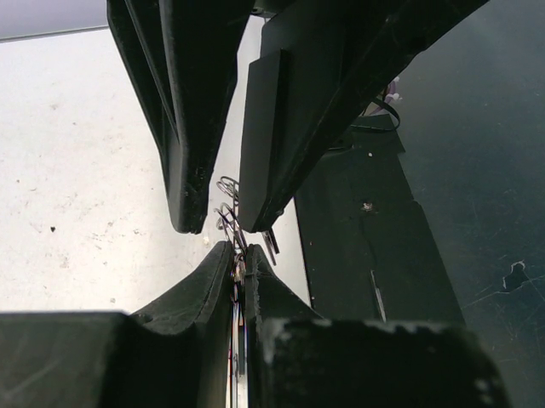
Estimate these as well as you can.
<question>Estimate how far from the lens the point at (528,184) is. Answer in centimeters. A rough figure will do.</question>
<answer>41 centimeters or so.</answer>
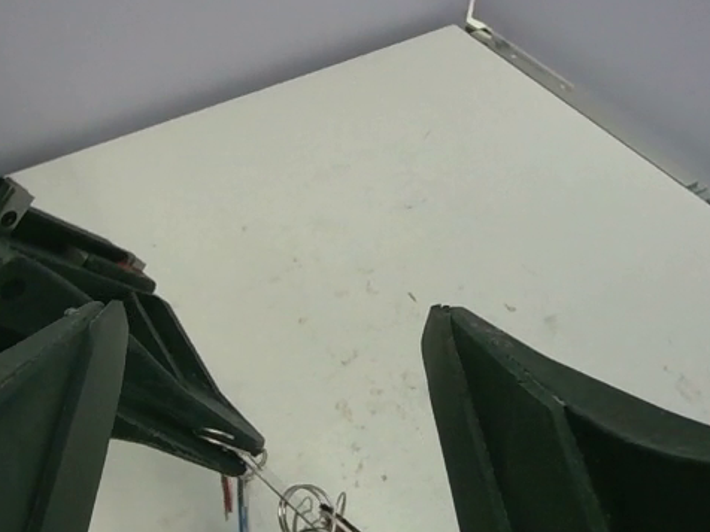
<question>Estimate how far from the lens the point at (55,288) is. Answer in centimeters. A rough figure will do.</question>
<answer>20 centimeters or so.</answer>
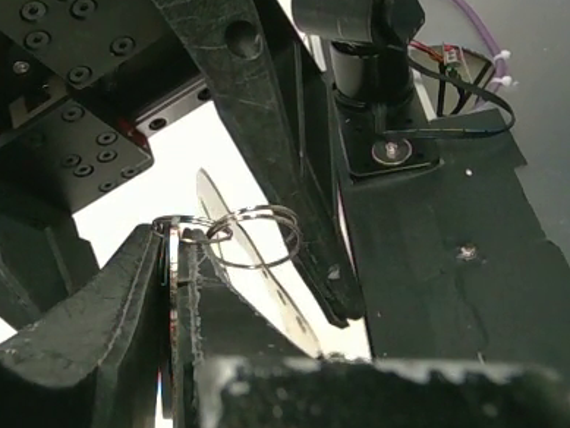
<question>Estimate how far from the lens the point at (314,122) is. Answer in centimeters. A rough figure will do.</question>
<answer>19 centimeters or so.</answer>
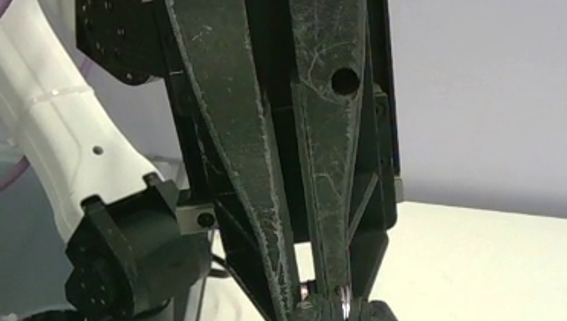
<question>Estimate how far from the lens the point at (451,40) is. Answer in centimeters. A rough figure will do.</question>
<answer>68 centimeters or so.</answer>
